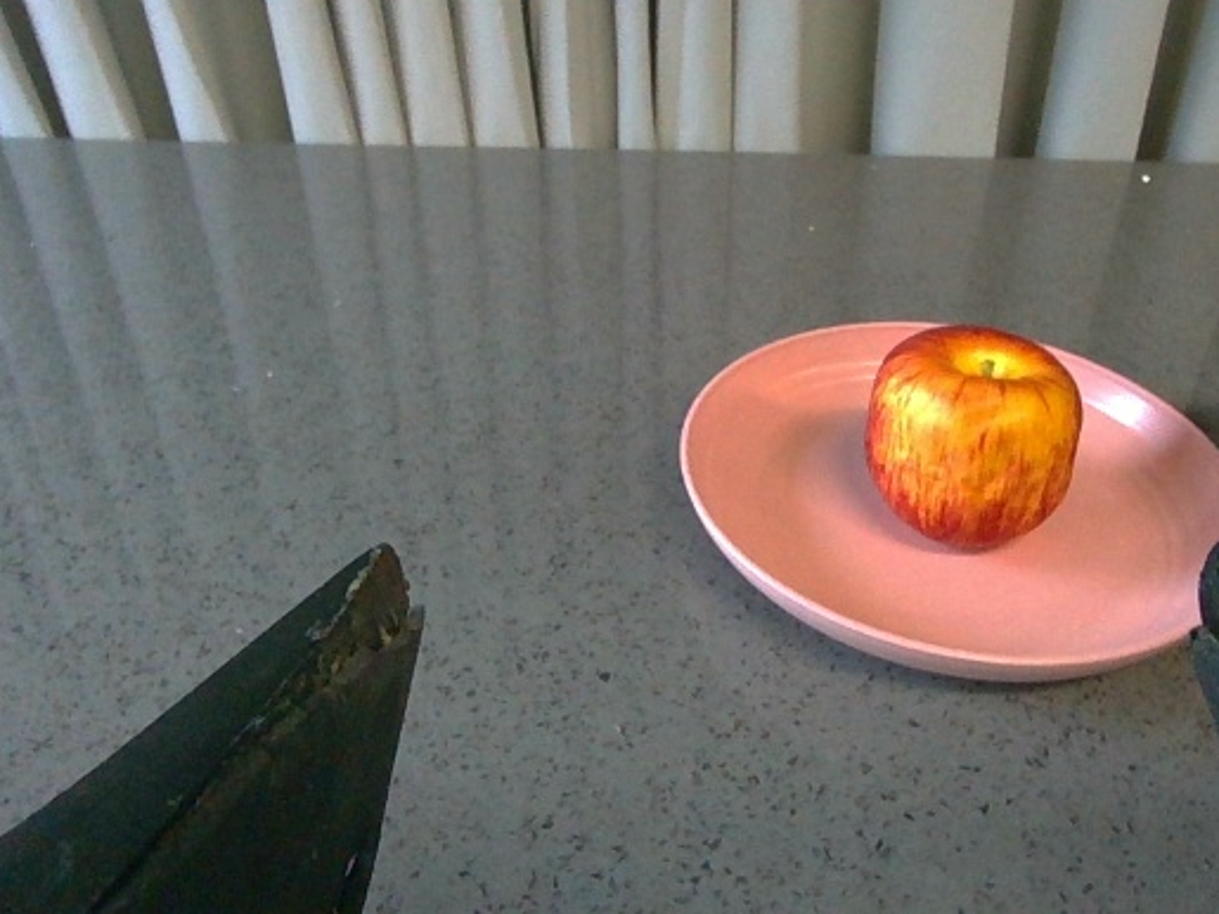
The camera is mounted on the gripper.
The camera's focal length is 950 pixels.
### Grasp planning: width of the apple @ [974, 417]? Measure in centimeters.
6.7

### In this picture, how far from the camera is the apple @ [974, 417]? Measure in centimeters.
29.0

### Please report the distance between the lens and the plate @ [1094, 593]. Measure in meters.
0.306

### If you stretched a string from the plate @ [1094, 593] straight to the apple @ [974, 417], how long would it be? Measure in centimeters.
7.5

